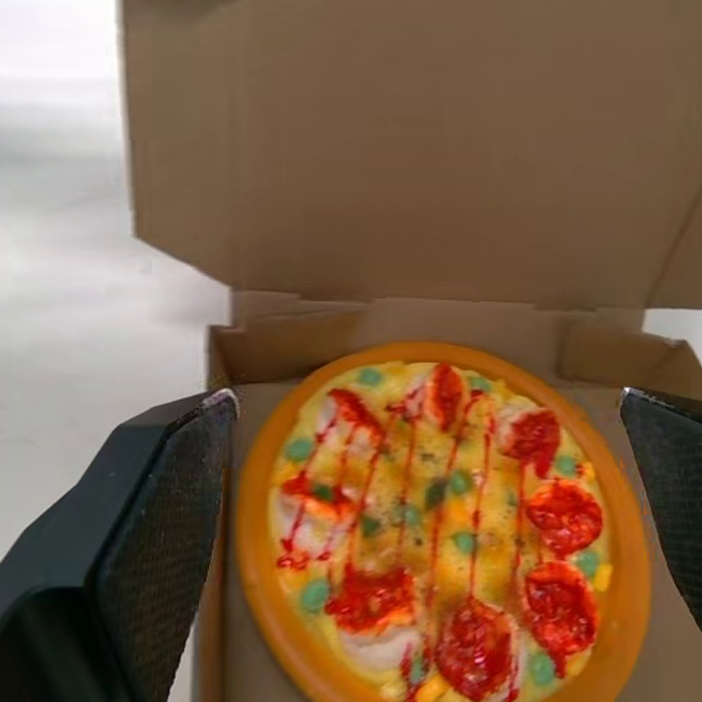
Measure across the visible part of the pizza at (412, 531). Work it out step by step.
Physical size ≈ 14.0 cm
Edge pixels: (271, 531), (609, 531)
Apparent size = 609 - 271 = 338 px
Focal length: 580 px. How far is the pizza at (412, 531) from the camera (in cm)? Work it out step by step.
Depth = focal length · physical size / apparent size = 580 · 14.0 / 338 = 24.0 cm
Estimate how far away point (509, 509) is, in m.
0.240
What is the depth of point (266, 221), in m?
0.246
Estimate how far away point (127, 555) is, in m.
0.061
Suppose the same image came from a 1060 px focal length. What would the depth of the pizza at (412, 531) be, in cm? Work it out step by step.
Depth = focal length · physical size / apparent size = 1060 · 14.0 / 338 = 43.9 cm
